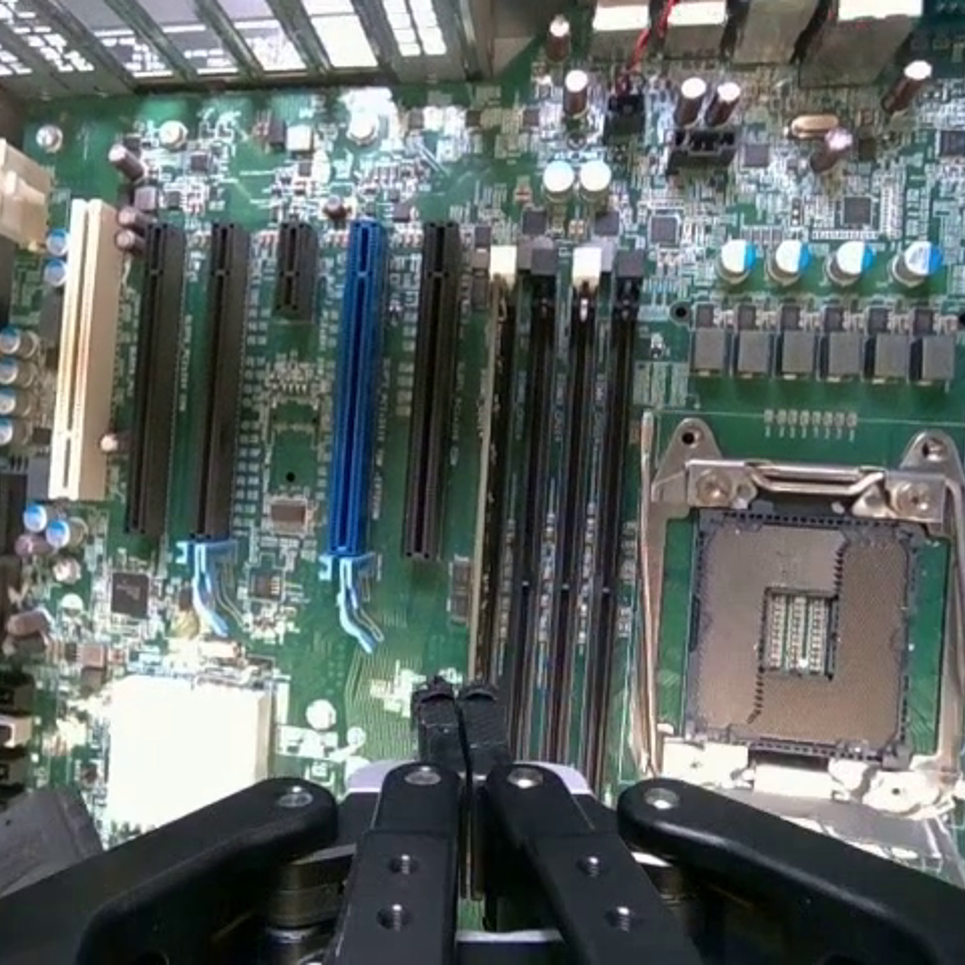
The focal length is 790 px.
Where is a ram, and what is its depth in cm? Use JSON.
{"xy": [495, 483], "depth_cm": 21.0}
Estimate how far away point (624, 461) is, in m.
0.204
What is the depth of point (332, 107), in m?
0.225
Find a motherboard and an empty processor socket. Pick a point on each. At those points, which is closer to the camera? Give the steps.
Motherboard: at (296, 401), depth ≈ 22.6 cm
Empty processor socket: at (801, 614), depth ≈ 19.5 cm
Comparison: 19.5 < 22.6
Answer: empty processor socket
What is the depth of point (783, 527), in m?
0.196
